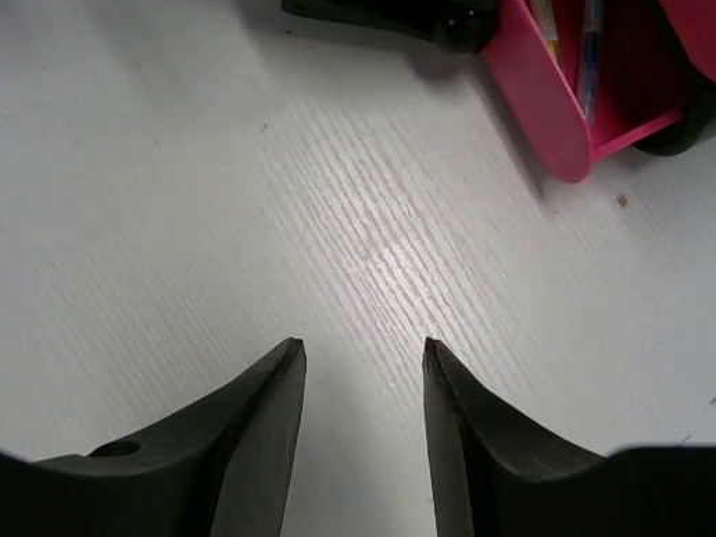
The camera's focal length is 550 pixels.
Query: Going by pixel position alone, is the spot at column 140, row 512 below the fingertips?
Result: Yes.
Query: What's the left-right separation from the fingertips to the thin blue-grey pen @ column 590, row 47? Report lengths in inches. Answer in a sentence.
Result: The left/right displacement of the thin blue-grey pen @ column 590, row 47 relative to the tool tip is 4.2 inches right.
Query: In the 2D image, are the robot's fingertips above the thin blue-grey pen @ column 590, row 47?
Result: No.
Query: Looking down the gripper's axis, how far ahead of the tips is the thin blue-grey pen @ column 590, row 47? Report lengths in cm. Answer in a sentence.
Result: Along the tool axis, the thin blue-grey pen @ column 590, row 47 sits beyond the tool tip by 18.0 centimeters.
